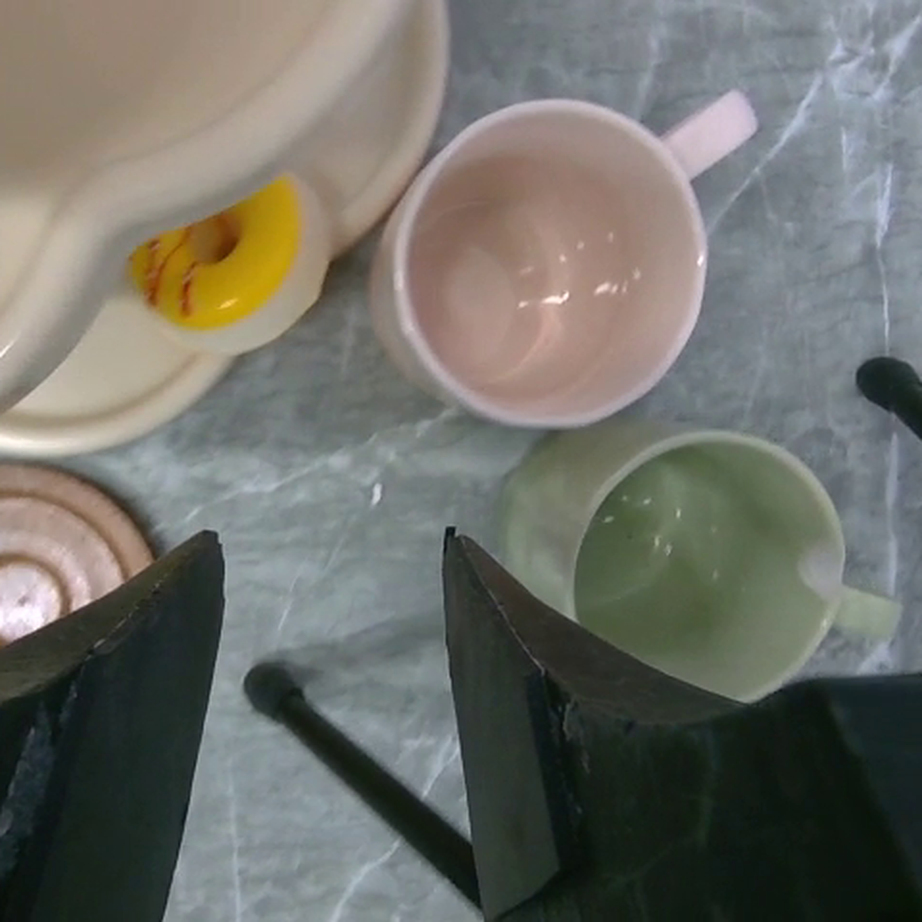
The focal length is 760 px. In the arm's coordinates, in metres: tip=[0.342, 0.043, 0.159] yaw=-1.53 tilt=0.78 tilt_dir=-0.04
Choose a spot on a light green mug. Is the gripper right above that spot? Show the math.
Light green mug: at (700, 558)
Going straight down, the gripper lands at: (320, 466)
Error right in the picture ~ 0.149 m
Error up in the picture ~ -0.037 m
Picture right, in the arm's axes = (cos(yaw), sin(yaw)) = (cos(-1.53), sin(-1.53)) = (0.041, -0.999)
Picture up, in the arm's axes = (-sin(yaw), cos(yaw)) = (0.999, 0.041)
Move = error right * picture right + error up * picture up = 0.149 * (0.041, -0.999) + (-0.037) * (0.999, 0.041) = (-0.031, -0.150) m
Goal = tip + move = (0.342, 0.043) + (-0.031, -0.150) = (0.311, -0.107) m
Length of the move = sqrt((-0.031)**2 + (-0.150)**2) = 0.153 m
Lined up (within 0.02 m)? 0.153 >= 0.02, so no
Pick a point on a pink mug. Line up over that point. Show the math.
Pink mug: at (546, 260)
Going straight down, the gripper lands at: (320, 466)
Error right in the picture ~ 0.087 m
Error up in the picture ~ 0.080 m
Picture right, in the arm's axes = (cos(yaw), sin(yaw)) = (cos(-1.53), sin(-1.53)) = (0.041, -0.999)
Picture up, in the arm's axes = (-sin(yaw), cos(yaw)) = (0.999, 0.041)
Move = error right * picture right + error up * picture up = 0.087 * (0.041, -0.999) + 0.080 * (0.999, 0.041) = (0.083, -0.084) m
Goal = tip + move = (0.342, 0.043) + (0.083, -0.084) = (0.425, -0.041) m
Length of the move = sqrt(0.083**2 + (-0.084)**2) = 0.118 m
Lined up before moving (within 0.02 m)? 0.118 >= 0.02, so no
